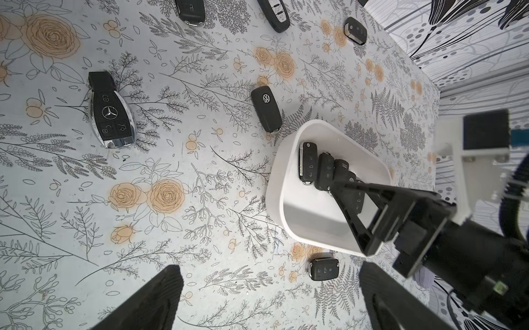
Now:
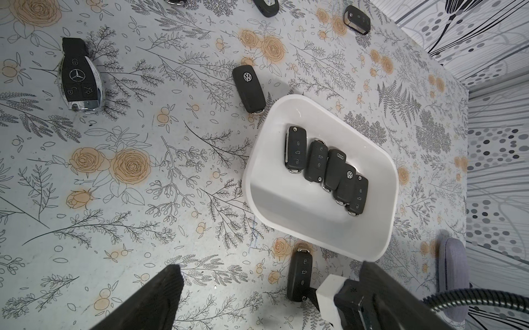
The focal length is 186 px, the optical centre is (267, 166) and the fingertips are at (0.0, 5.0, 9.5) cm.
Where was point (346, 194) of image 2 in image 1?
[348, 198]
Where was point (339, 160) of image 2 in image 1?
[343, 169]
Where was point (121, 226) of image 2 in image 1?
[164, 253]
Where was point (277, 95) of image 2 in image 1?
[289, 111]
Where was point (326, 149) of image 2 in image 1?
[332, 160]
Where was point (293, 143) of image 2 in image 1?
[307, 158]
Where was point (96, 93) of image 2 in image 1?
[130, 129]
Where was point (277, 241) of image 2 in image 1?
[294, 246]
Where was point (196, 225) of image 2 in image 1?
[228, 242]
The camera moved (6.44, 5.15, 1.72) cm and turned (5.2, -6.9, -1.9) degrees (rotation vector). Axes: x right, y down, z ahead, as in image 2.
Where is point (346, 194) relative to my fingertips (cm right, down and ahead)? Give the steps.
In image 1: (348, 198)
Lens distortion: small
With the camera's turn undone = (348, 198) rotated by (-5.2, 6.9, 1.9) degrees = (377, 222)
Parallax in x = 377 − 346 = 31 px
Pixels from centre = 377 − 267 = 110 px
Depth = (focal length × move right − pixels from centre × move ahead) / parallax = (186 × 6.44 − 110 × 1.72) / 31 = (1197.84 − 189.2) / 31 = 1008.64 / 31 = 32.5 cm
Right of the camera ≈ 13.9 cm
Down from the camera ≈ 4.6 cm
Offset = (right, down, depth) − fingertips = (13.9, 4.6, 32.5) − (0.0, 5.0, 9.5) = (13.9, -0.4, 23.0) cm
If I closed now, would that point be between the fingertips? no
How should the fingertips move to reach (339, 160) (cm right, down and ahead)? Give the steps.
In image 1: (343, 169)
Lens distortion: small
With the camera's turn undone = (343, 169) rotated by (-5.2, 6.9, 1.9) degrees = (371, 190)
Parallax in x = 371 − 339 = 32 px
Pixels from centre = 371 − 267 = 104 px
Depth = (focal length × move right − pixels from centre × move ahead) / parallax = (186 × 6.44 − 104 × 1.72) / 32 = (1197.84 − 178.88) / 32 = 1018.96 / 32 = 31.8 cm
Right of the camera = (x − centre x) × depth / focal length = (339 − 267) × 31.8 / 186 = 12.3 cm
Down from the camera = (y − centre y) × depth / focal length = (160 − 166) × 31.8 / 186 = -1.0 cm
Offset = (right, down, depth) − fingertips = (12.3, -1.0, 31.8) − (0.0, 5.0, 9.5) = (12.3, -6.0, 22.3) cm
If I closed now, would that point be between the fingertips? no
